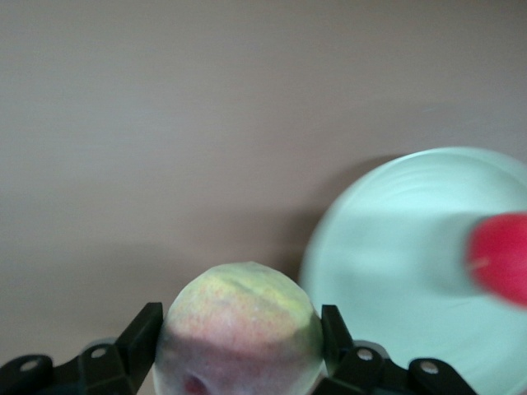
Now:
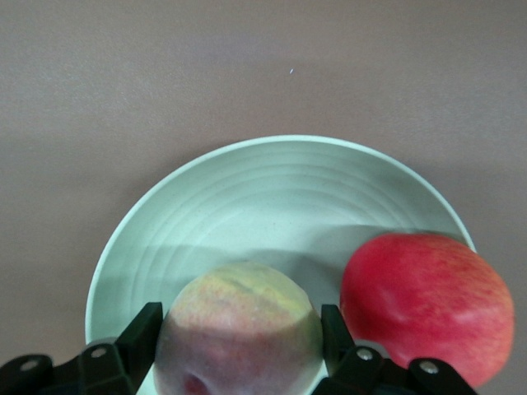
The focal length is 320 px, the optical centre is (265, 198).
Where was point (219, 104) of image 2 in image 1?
[379, 130]
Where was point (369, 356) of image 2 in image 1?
on the gripper
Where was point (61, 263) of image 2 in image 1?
[263, 241]
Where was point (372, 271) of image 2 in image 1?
[500, 235]
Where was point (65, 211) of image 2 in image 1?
[270, 203]
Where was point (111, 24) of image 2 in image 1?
[312, 79]
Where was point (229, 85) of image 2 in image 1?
[385, 117]
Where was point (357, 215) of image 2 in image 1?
[472, 205]
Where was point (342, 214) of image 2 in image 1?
[461, 204]
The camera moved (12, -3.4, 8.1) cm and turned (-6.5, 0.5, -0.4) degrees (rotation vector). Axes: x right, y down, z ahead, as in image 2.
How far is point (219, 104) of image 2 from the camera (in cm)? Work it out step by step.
Same point in image 1: (379, 130)
Lens distortion: small
With the camera's turn undone = (379, 130) rotated by (6.5, -0.5, 0.4) degrees = (380, 92)
Parallax in x = 380 − 219 = 161 px
Pixels from centre = 380 − 265 = 115 px
Depth = (focal length × move right − pixels from centre × move ahead) ÷ parallax = (320 × 12 − 115 × 8.1) ÷ 161 = (3840 − 931.5) ÷ 161 = 2908.5 ÷ 161 = 18.1 cm
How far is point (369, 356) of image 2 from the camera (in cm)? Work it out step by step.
Same point in image 1: it moves with the camera, so can't triangulate
Depth ≈ 10.6 cm
